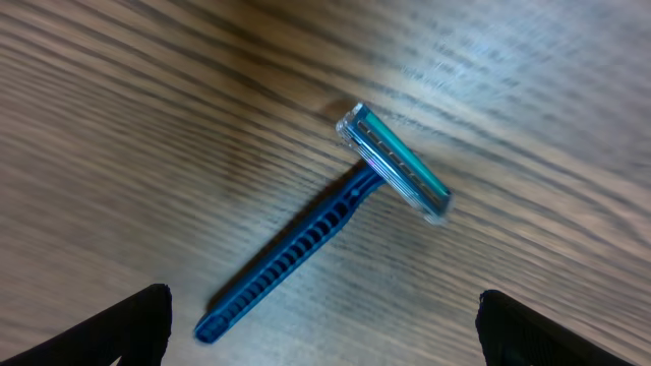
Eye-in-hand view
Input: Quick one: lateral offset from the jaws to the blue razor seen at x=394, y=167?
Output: Right 1 in.
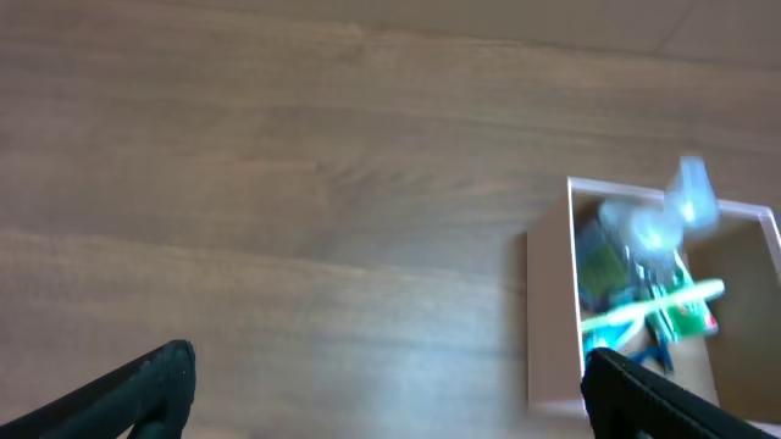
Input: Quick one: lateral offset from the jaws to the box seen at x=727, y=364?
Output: Right 12 in.
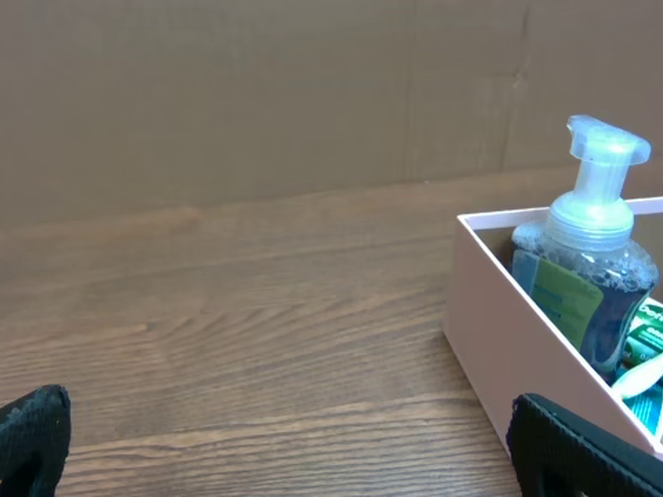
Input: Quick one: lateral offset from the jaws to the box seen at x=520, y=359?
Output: Right 5 in.
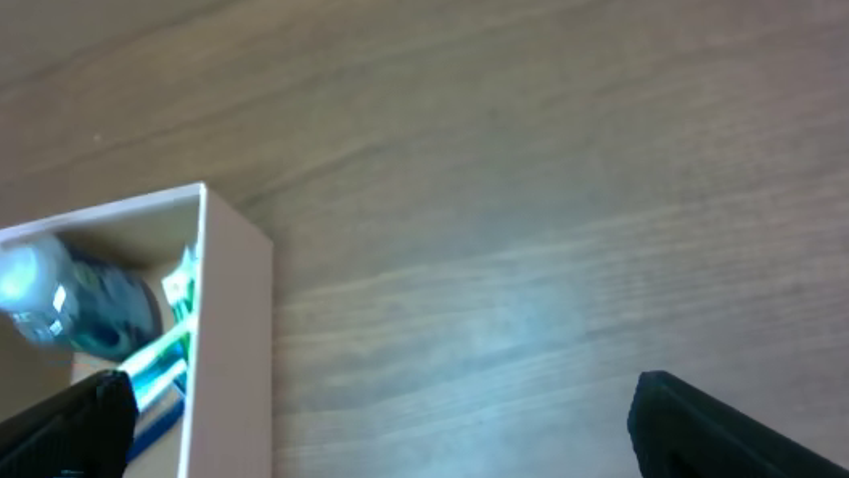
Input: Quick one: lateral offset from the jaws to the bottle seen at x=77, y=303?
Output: Left 8 in.
